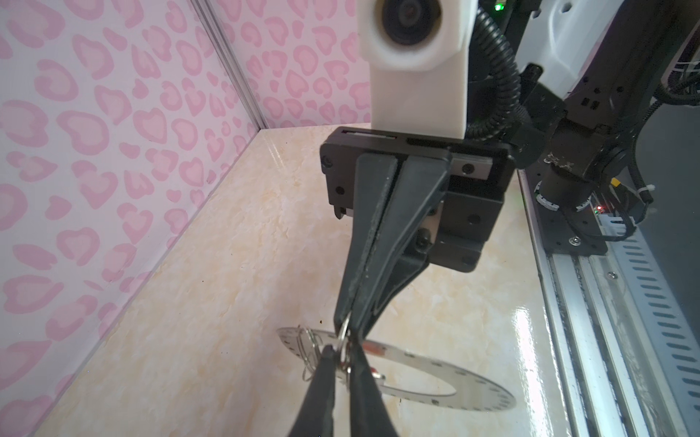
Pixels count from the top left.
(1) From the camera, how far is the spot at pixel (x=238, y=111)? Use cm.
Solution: 77.3 cm
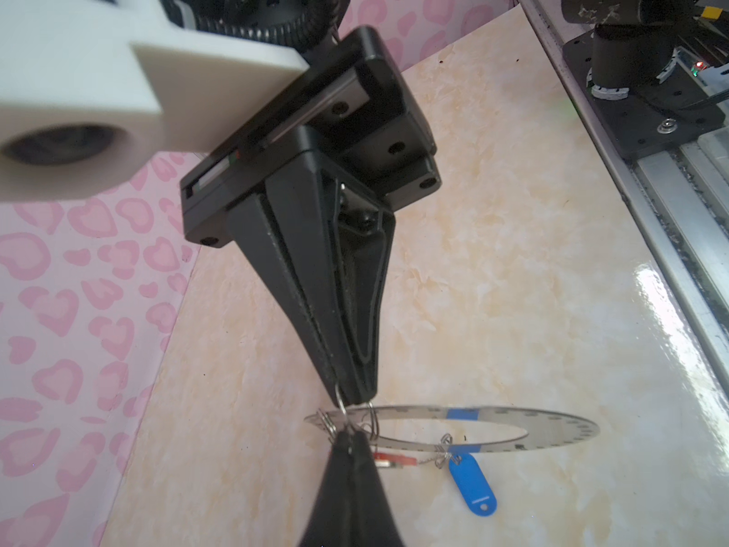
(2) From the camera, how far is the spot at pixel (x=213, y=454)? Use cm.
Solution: 39.6 cm
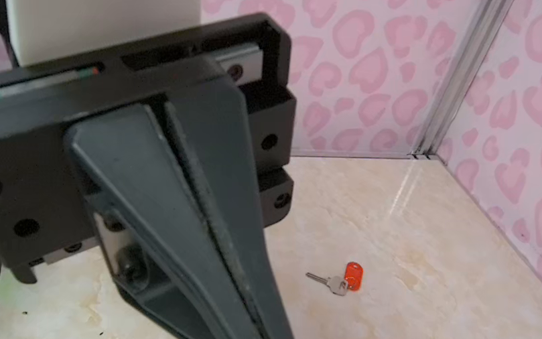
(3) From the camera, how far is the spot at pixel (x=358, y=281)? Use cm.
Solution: 55.6 cm
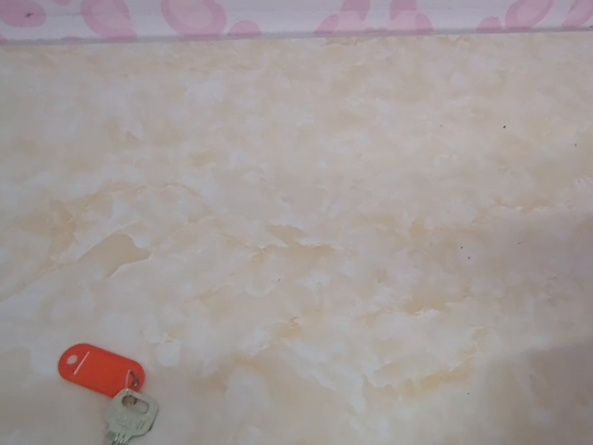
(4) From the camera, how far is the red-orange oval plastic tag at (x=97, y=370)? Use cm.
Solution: 27.5 cm
